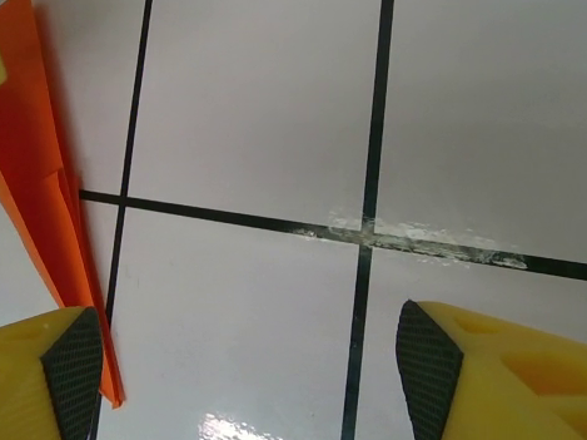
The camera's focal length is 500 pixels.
the orange paper @ [15, 133] lateral displacement from the jaws: 10.2cm to the left.
the orange paper @ [15, 133] approach depth from fingertips: 13.1cm.
